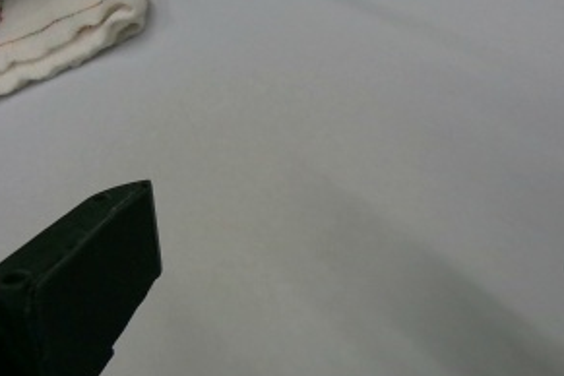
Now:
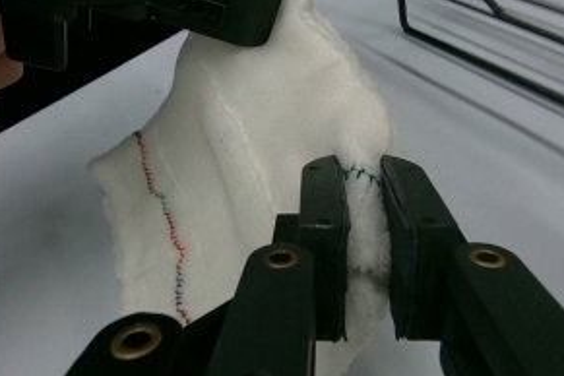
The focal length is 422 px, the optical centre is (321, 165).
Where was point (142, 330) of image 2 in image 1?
on the gripper
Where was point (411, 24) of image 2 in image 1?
out of view
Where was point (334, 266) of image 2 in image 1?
on the gripper
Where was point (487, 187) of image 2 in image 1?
out of view
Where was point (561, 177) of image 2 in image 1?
out of view
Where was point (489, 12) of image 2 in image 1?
out of view
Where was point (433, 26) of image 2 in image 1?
out of view
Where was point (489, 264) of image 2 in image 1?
on the gripper
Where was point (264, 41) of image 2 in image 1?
out of view
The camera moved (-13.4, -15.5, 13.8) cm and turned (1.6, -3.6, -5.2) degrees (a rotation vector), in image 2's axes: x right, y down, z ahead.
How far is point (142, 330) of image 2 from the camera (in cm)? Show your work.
Match in image 1: it moves with the camera, so can't triangulate
Estimated depth ≈ 5.6 cm
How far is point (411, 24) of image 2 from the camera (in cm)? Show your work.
Match in image 1: out of view, so can't triangulate
Estimated depth ≈ 26.3 cm
